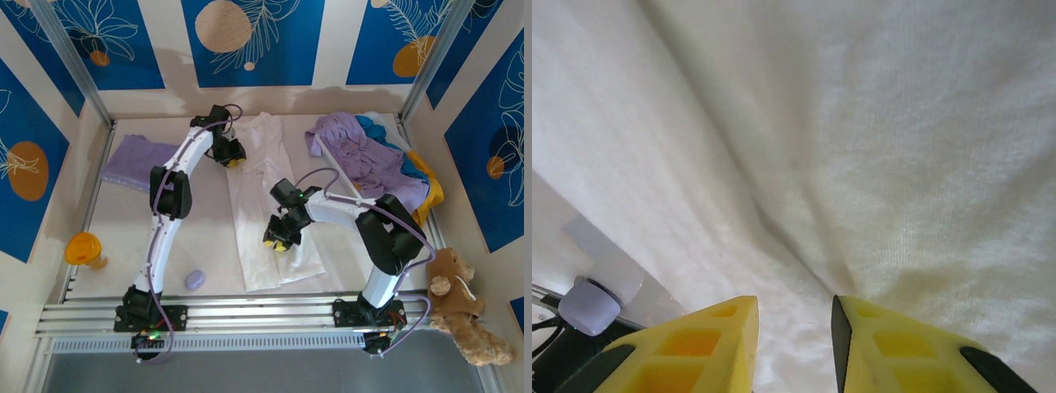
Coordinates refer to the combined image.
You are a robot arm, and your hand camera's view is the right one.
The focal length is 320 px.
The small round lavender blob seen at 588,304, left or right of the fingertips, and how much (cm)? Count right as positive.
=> -15.8
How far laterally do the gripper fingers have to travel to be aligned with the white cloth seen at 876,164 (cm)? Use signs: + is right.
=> 1.6
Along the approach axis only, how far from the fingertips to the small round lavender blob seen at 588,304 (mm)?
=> 109
